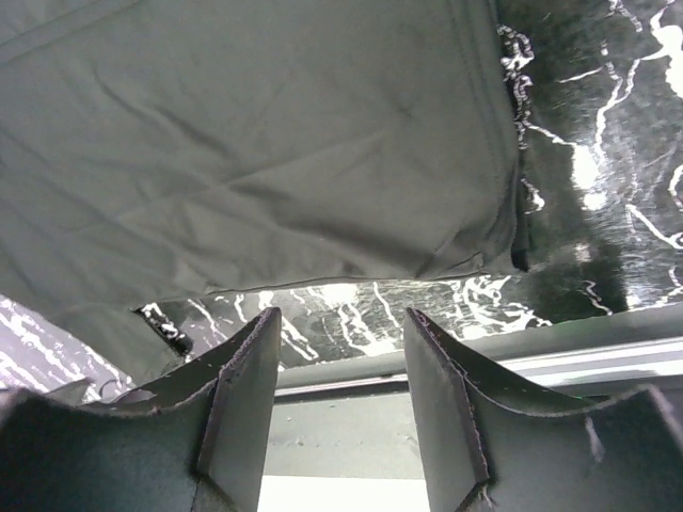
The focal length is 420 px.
| straight-line distance the surface at (457, 193) to the surface at (183, 314) | 28.9 centimetres |
| the surface at (183, 314) distance from viewpoint | 40.1 centimetres |
| the surface at (157, 163) depth estimate | 30.4 centimetres |
| estimated depth of the surface at (651, 22) | 16.8 centimetres |
| measured depth of the surface at (139, 224) | 34.9 centimetres |
| camera range to the surface at (457, 193) | 23.8 centimetres |
| the surface at (573, 133) range from camera | 20.0 centimetres |
| depth reading for the surface at (363, 368) | 35.4 centimetres |
